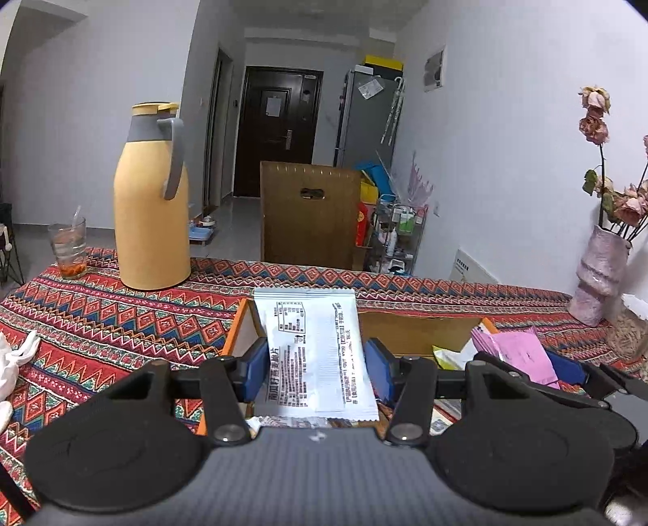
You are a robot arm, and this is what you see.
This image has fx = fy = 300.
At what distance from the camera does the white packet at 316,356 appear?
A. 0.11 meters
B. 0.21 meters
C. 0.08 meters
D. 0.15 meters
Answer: D. 0.15 meters
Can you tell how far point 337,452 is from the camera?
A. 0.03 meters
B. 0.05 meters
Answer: B. 0.05 meters
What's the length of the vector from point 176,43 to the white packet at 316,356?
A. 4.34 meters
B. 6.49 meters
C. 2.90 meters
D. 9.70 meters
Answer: C. 2.90 meters
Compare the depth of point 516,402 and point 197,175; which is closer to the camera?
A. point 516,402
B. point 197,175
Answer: A. point 516,402
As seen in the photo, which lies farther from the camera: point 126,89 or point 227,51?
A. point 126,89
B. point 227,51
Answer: B. point 227,51
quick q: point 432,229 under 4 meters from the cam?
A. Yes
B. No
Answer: A. Yes
